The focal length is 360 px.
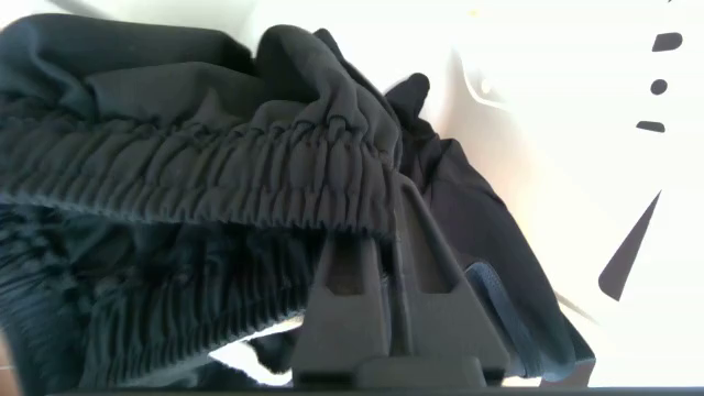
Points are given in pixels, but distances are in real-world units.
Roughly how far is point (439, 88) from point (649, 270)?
33.6 cm

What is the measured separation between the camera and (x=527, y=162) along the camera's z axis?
1.295ft

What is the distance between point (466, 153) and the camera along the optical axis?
47.0 cm

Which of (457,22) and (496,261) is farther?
(457,22)

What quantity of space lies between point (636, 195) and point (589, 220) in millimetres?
41

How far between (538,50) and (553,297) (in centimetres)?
26.8

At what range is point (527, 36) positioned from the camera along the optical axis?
394 millimetres

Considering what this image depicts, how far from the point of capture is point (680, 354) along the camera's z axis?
24.2cm

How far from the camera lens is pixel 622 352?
260 mm

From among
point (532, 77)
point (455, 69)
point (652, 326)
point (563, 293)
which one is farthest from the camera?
point (455, 69)

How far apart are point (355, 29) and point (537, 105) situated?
0.809 feet

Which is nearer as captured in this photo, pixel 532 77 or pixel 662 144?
pixel 662 144

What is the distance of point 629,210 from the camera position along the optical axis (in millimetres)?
303

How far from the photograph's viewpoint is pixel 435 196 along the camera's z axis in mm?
340

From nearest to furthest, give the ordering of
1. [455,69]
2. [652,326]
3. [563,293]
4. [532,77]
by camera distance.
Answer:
[652,326], [563,293], [532,77], [455,69]

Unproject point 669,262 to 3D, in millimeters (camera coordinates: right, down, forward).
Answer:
(242, 49, 270)

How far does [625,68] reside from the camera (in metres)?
0.316

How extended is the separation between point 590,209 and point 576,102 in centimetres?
11.4

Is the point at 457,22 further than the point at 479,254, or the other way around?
the point at 457,22

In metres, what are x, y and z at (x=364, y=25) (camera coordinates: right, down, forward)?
(0.016, -0.230, 0.472)

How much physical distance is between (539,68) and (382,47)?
0.201 m

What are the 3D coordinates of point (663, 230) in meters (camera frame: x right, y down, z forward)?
(0.246, 0.025, 0.279)

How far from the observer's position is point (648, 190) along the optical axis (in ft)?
0.969
